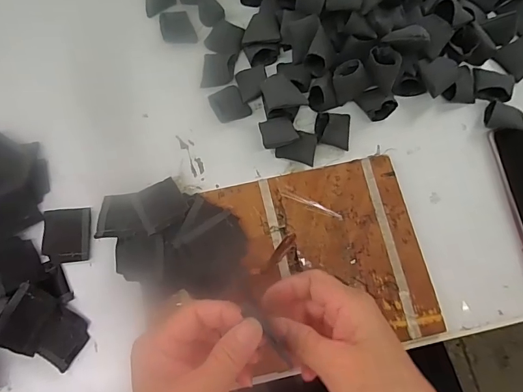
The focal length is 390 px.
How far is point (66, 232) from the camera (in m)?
0.40
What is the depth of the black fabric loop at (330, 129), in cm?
41.7
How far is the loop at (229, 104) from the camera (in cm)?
43.7
